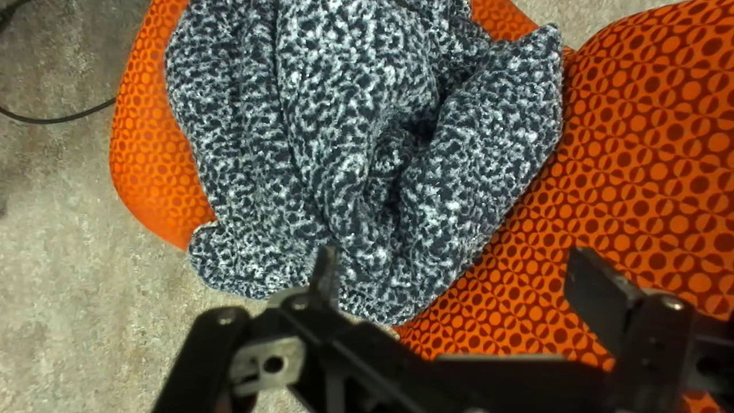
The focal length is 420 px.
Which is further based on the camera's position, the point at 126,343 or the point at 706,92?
the point at 126,343

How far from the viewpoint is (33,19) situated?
89.5 centimetres

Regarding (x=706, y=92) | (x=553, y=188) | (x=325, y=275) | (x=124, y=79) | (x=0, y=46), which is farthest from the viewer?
(x=0, y=46)

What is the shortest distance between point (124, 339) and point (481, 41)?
1.158 meters

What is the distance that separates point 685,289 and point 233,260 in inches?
17.11

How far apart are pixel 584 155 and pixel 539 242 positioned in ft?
0.290

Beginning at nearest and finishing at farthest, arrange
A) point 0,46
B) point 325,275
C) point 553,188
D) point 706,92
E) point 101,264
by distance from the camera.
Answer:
point 325,275 → point 706,92 → point 553,188 → point 0,46 → point 101,264

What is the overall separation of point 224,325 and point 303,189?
10.23 inches

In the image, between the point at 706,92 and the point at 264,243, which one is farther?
the point at 264,243

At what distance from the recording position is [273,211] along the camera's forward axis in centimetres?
36.6

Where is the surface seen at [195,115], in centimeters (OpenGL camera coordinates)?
(-17.0, 9.1, -41.2)

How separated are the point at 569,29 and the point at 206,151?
1.008m

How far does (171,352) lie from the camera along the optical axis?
1151 millimetres

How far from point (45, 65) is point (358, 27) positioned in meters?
0.922

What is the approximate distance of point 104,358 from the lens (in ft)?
3.700

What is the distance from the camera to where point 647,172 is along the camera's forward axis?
0.324 meters

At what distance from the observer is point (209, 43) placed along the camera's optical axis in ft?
1.366

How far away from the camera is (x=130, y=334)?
1122 millimetres

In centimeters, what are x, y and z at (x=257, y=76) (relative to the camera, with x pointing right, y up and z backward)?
(-9.7, 11.4, -36.4)

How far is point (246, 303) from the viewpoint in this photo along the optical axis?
1.150 meters

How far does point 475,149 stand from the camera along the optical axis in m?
0.356

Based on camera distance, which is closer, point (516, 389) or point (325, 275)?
point (516, 389)

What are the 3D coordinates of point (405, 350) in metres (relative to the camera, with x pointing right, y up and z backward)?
(0.008, -0.030, -0.090)
